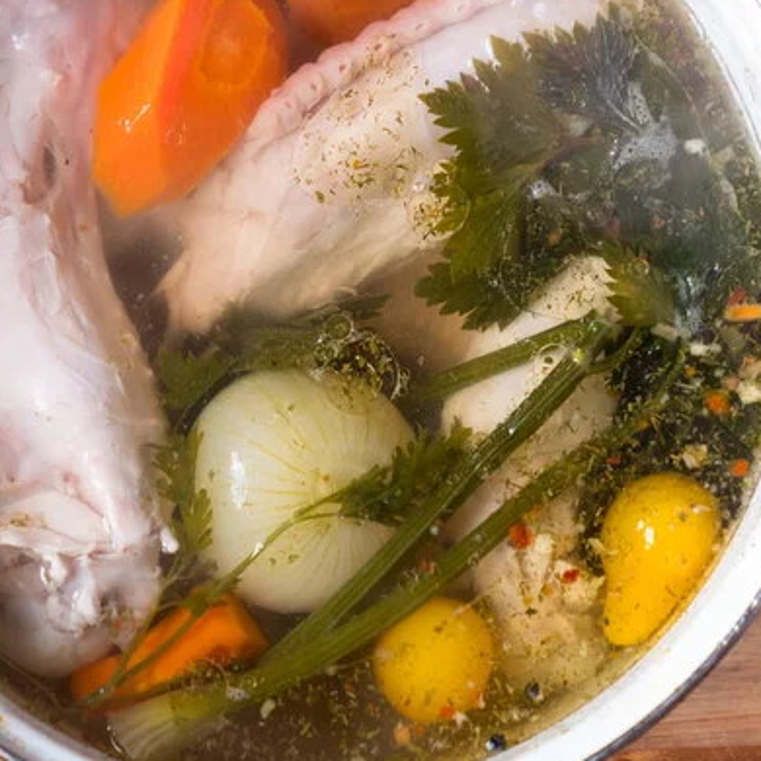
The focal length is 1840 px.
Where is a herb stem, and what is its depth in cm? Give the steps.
Pixel: (369, 623)
Edges: (131, 756), (681, 365)
Apparent size = √((681 − 131)² + (756 − 365)²) = 675 px
Physical size ≈ 16.0 cm
Depth = focal length × physical size ÷ apparent size = 1840 × 16.0 ÷ 675 = 43.6 cm
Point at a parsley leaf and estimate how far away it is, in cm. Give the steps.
Pixel: (518, 160)
Edges: (455, 313), (615, 8)
Apparent size = √((615 − 455)² + (313 − 8)²) = 344 px
Physical size ≈ 8.1 cm
Depth = focal length × physical size ÷ apparent size = 1840 × 8.1 ÷ 344 = 43.3 cm
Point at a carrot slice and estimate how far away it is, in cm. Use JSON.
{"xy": [188, 84], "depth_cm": 43.7}
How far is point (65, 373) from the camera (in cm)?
43.4
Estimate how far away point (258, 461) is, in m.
0.43
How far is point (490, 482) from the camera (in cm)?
43.8
